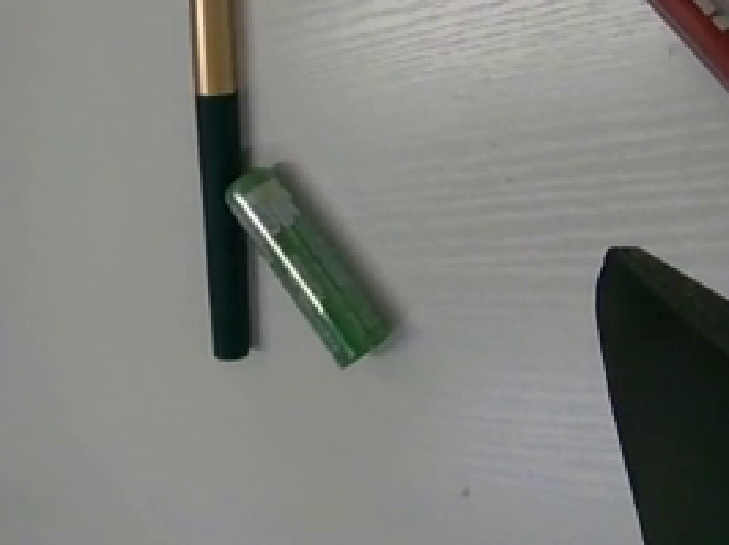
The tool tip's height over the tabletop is 158 mm.
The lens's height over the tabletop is 272 mm.
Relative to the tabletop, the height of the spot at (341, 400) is 0 mm.
